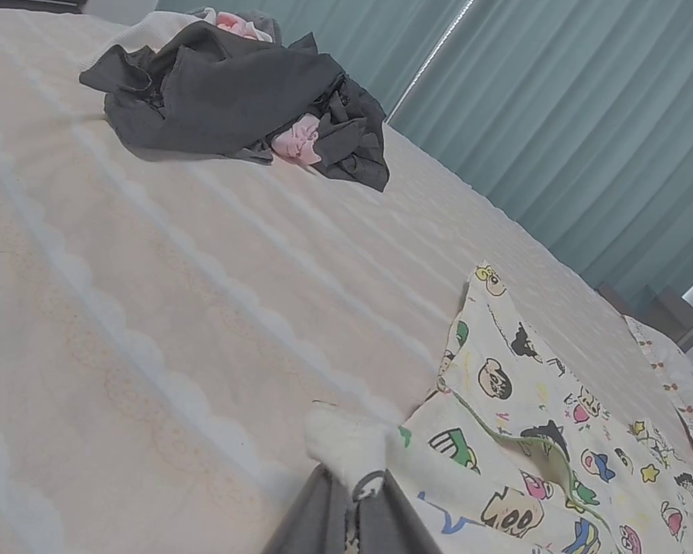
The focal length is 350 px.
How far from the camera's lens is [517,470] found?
0.597 ft

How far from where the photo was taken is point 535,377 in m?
0.318

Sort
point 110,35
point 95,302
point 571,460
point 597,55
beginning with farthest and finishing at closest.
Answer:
point 597,55 → point 110,35 → point 571,460 → point 95,302

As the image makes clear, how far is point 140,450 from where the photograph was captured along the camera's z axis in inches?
4.46

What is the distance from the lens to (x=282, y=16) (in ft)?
4.949

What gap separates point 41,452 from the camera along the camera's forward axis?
3.55 inches

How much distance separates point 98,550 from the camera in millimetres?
80

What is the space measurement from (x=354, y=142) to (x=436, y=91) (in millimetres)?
1166

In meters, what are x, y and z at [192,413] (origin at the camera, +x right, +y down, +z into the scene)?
(-0.066, 0.058, 0.137)

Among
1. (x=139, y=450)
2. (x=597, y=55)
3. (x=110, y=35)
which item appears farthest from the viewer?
(x=597, y=55)

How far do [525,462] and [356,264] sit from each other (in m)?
0.208

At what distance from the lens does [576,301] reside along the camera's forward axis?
0.812 meters

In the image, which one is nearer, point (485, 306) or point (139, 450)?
point (139, 450)

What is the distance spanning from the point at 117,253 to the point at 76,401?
9.3 centimetres

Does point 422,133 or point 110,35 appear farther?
point 422,133

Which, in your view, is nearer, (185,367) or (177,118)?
(185,367)

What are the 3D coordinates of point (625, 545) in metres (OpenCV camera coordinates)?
(0.223, 0.214, 0.187)

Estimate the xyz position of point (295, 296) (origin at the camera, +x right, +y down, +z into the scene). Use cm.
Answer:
(-3.5, 1.3, 23.8)

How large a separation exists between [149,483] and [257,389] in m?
0.069

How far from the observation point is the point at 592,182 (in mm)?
1320

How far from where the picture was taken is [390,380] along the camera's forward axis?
22.3 centimetres

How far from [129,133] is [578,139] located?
1.620 meters

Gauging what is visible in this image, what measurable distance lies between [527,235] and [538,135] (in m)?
0.535
